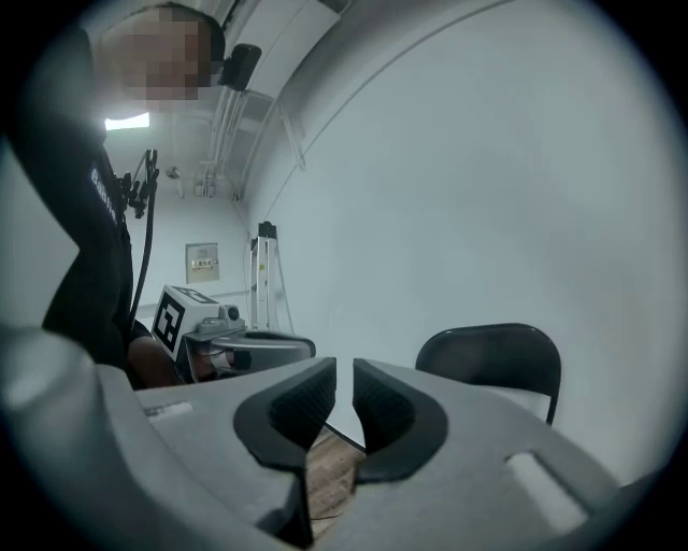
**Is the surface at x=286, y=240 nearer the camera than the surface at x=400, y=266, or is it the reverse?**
the surface at x=400, y=266

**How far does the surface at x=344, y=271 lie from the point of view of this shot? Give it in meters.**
0.77 m

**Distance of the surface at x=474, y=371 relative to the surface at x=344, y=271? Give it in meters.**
0.63 m

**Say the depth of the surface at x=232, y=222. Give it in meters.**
2.08 m

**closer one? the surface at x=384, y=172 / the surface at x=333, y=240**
the surface at x=384, y=172

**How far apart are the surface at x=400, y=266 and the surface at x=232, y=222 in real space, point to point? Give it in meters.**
2.55 m

